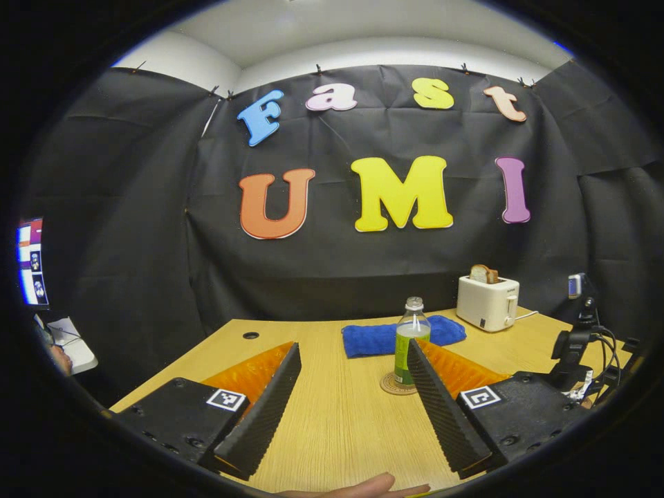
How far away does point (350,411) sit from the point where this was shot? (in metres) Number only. 0.256
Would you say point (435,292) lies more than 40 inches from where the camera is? no
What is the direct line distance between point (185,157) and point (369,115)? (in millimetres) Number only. 756
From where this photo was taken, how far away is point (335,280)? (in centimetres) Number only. 67.6
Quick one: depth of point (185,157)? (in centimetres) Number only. 68.3
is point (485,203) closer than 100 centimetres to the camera yes
